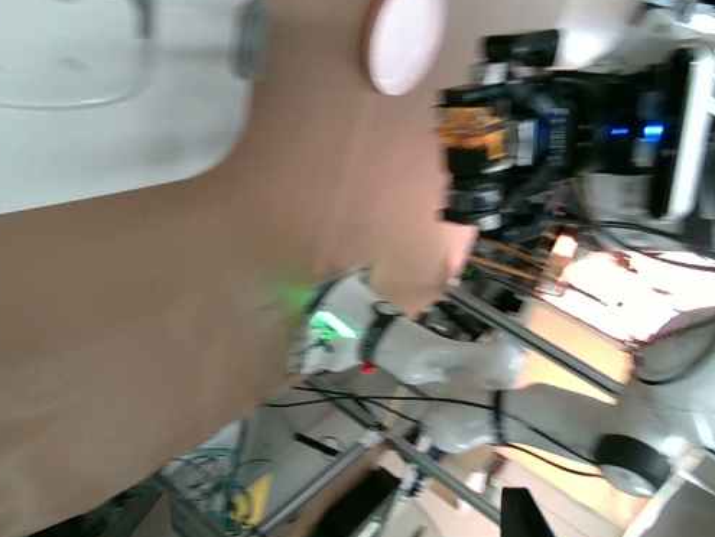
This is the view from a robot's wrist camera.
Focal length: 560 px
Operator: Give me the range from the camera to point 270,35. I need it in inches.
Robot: 27 in
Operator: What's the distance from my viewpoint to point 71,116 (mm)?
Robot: 392 mm
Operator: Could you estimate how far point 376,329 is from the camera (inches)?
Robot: 42 in
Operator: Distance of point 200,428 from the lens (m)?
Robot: 0.99 m
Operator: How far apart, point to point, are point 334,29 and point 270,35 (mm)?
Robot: 122 mm
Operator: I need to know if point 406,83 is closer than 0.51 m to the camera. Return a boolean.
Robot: False
